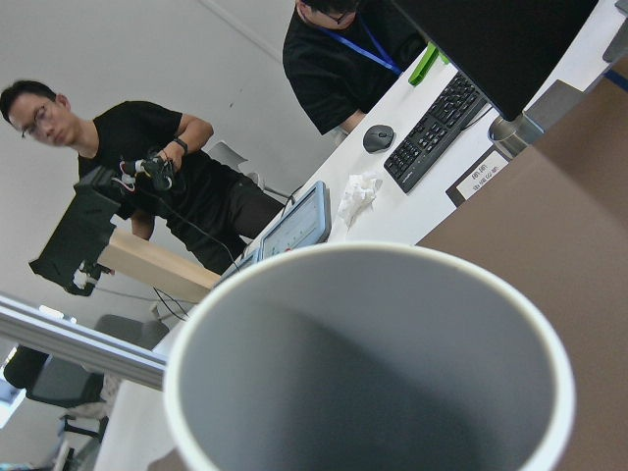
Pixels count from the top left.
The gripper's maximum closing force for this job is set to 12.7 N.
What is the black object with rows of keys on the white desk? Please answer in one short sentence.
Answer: It is a computer keyboard.
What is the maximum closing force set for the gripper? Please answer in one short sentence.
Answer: The maximum closing force is set to 12.7 N.
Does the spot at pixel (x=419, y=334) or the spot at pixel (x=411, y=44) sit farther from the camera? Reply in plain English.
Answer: The spot at pixel (x=411, y=44) is farther.
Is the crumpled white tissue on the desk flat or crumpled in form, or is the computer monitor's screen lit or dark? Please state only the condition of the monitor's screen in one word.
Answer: Dark
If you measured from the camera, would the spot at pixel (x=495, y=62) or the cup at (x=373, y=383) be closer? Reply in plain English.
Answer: The cup at (x=373, y=383) is nearer.
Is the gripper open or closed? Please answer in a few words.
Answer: The gripper is not visible.
